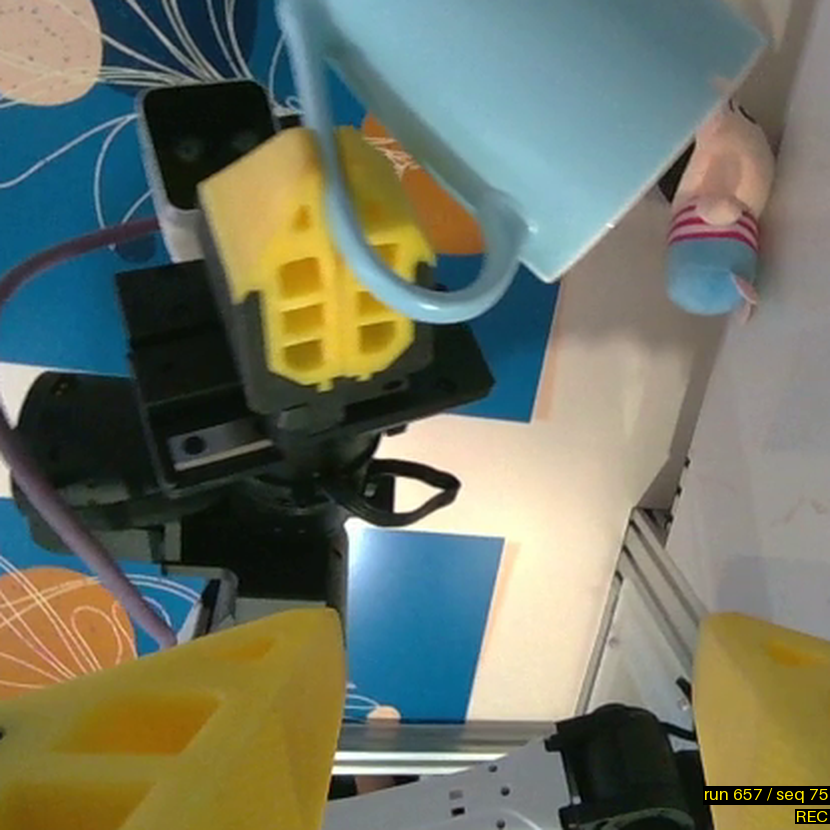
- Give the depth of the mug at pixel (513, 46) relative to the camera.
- 16.7cm or so.
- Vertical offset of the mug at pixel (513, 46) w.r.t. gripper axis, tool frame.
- That's 5.8cm up, gripper frame.
